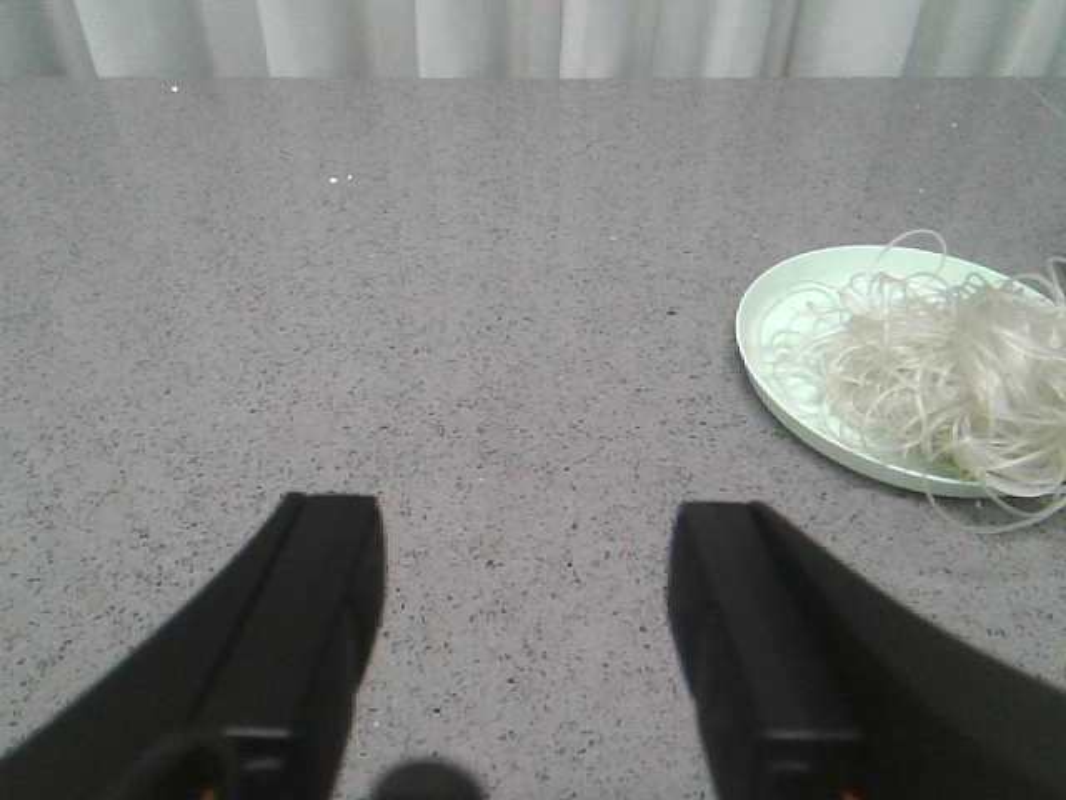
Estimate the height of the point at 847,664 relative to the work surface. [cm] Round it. Its height is 22 centimetres.
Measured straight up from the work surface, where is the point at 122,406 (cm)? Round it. It's 0 centimetres up.
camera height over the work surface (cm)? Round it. The camera is at 29 centimetres.
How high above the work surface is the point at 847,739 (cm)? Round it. Its height is 21 centimetres.
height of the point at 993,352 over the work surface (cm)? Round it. Its height is 7 centimetres.
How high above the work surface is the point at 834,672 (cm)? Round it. Its height is 21 centimetres.
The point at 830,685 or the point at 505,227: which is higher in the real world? The point at 830,685 is higher.
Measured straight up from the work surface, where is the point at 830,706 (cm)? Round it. Its height is 21 centimetres.
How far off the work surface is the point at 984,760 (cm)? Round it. It's 23 centimetres up.
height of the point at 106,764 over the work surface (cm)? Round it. It's 22 centimetres up.
